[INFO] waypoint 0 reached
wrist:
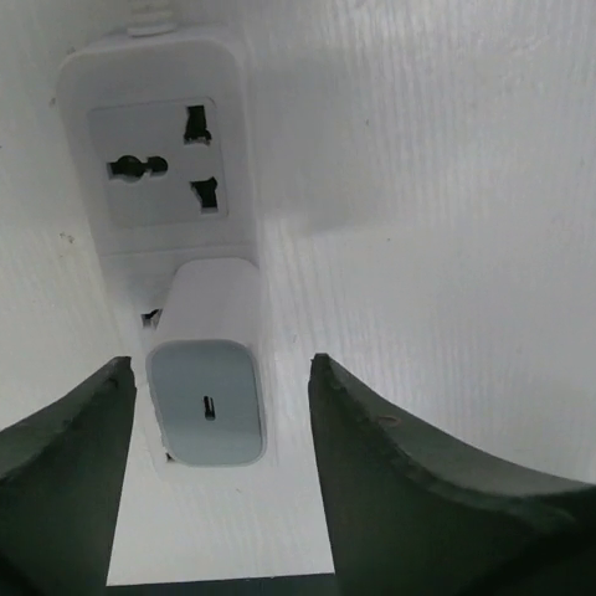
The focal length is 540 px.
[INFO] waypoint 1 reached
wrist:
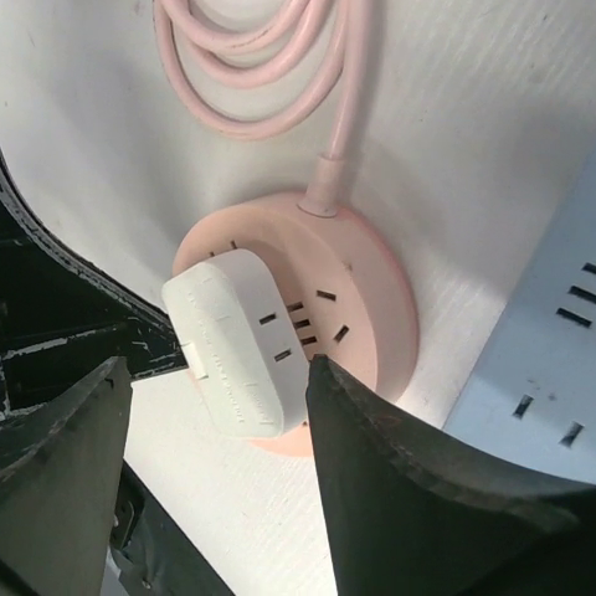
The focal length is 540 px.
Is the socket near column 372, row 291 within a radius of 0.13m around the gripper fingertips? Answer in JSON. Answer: {"value": true}
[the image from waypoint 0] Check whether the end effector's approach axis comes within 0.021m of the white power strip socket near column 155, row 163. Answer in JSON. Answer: {"value": false}
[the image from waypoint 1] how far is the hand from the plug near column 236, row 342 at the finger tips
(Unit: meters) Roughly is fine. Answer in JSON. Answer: {"value_m": 0.02}
